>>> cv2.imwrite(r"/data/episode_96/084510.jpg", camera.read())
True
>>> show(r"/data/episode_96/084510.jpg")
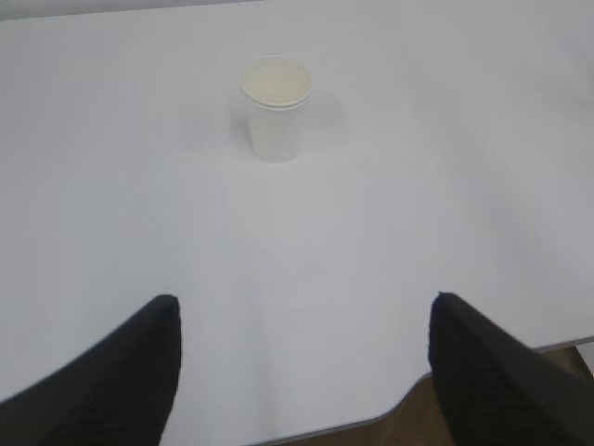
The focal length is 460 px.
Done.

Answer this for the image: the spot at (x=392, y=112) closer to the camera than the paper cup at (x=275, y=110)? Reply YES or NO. NO.
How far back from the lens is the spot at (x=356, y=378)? About 345 millimetres.
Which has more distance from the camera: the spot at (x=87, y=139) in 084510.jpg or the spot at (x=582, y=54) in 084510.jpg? The spot at (x=582, y=54) in 084510.jpg.
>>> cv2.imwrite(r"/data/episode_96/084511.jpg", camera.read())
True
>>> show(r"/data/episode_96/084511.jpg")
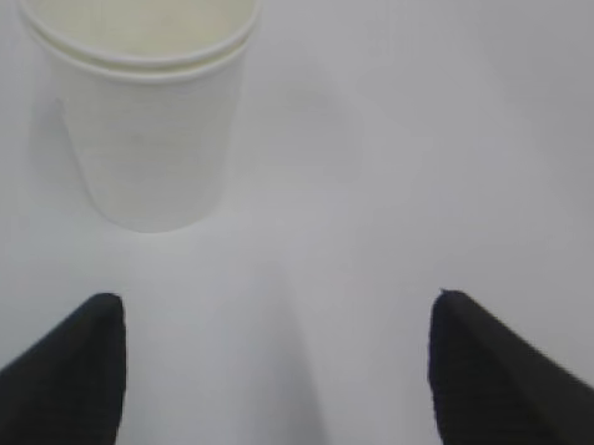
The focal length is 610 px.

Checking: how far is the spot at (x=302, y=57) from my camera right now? About 294 millimetres.
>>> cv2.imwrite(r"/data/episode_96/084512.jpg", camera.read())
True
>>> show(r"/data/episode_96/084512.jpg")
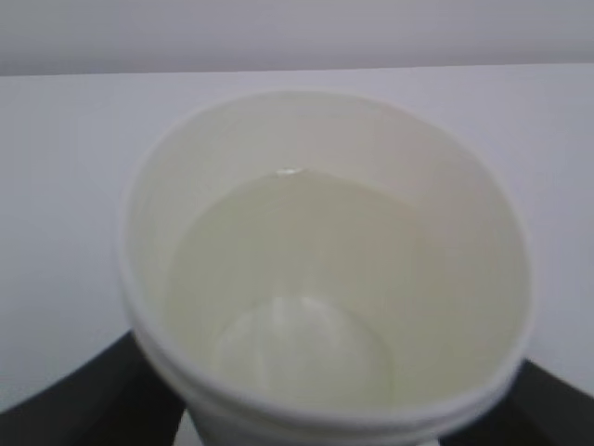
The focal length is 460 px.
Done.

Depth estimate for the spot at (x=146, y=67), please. About 309 millimetres.
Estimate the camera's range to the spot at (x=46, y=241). About 178 millimetres.
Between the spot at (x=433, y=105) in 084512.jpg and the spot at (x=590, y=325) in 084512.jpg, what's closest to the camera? The spot at (x=590, y=325) in 084512.jpg.
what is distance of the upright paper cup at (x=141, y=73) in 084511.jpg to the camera About 158 millimetres.
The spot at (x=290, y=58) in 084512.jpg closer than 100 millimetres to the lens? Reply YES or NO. NO.
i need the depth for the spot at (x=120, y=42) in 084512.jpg About 295 millimetres.
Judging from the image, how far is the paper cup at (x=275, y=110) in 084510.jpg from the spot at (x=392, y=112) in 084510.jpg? About 176 millimetres.
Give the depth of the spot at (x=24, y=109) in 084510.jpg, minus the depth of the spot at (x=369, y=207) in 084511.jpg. 276 millimetres.
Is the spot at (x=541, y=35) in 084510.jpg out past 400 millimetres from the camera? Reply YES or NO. YES.
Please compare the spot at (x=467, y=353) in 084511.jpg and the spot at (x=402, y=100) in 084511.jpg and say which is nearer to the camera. The spot at (x=467, y=353) in 084511.jpg.
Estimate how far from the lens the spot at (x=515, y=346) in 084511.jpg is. About 97 millimetres.
